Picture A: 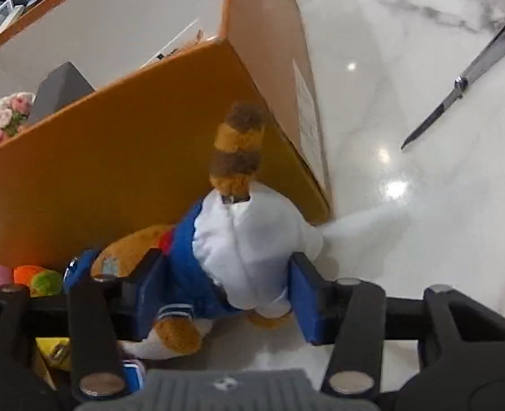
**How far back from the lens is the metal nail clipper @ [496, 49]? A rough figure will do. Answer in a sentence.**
I'd estimate 8 inches.

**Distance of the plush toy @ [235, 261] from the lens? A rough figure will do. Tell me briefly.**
5 inches from the camera.

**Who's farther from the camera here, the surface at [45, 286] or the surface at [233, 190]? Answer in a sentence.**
The surface at [45, 286] is farther.

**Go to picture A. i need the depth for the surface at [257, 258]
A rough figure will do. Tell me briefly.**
Approximately 5 inches.

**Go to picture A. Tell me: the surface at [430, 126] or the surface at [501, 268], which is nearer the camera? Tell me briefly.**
Closer: the surface at [501, 268]

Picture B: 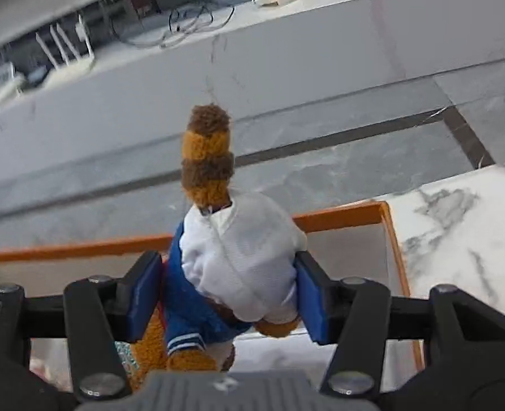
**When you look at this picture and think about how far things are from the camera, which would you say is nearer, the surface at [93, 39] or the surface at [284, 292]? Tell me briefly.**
Going with the surface at [284, 292].

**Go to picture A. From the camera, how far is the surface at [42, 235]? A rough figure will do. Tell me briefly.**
Somewhere near 9 inches.

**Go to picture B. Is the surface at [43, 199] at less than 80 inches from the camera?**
yes

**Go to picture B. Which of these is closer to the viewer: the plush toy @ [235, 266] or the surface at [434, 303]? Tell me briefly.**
Going with the surface at [434, 303].

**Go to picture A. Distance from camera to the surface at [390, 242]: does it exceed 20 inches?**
no

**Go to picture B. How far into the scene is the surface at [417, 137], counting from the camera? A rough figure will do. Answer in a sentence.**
Its depth is about 41 inches.

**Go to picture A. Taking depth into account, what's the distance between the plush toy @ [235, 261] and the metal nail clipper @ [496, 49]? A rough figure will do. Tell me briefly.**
8 inches or so.

